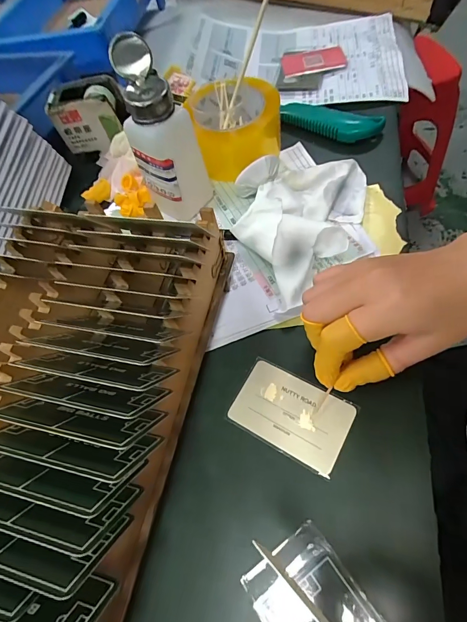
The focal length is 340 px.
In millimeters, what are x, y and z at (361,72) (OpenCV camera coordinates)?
(167, -311, 450)

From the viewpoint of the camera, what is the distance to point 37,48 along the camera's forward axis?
443 mm

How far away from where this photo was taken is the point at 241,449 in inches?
10.06

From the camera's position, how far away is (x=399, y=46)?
0.47m

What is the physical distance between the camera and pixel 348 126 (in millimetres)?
391

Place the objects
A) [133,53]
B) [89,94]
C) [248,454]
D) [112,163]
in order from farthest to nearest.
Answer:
[112,163], [89,94], [133,53], [248,454]

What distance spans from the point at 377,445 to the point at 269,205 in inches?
8.66

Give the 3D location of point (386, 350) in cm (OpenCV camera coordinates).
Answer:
(10.1, 2.6, 22.8)

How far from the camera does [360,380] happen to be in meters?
0.24

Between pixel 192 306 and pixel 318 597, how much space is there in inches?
8.81

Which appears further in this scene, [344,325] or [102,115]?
[102,115]

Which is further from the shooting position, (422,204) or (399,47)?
(422,204)

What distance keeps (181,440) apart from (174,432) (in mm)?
15

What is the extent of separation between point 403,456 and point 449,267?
0.440 feet

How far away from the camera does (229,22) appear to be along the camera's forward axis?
530 millimetres

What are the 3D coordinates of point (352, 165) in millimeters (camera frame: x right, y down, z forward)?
(129, -157, 370)

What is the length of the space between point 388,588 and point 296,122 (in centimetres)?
44.8

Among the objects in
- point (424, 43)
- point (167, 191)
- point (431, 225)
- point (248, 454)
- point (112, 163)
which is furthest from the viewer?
point (431, 225)

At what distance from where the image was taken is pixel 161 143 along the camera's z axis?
306 mm

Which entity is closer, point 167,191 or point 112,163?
point 167,191

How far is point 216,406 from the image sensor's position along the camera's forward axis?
0.27 metres

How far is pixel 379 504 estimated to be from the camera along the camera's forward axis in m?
0.23

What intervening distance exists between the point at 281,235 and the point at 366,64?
1.045 ft
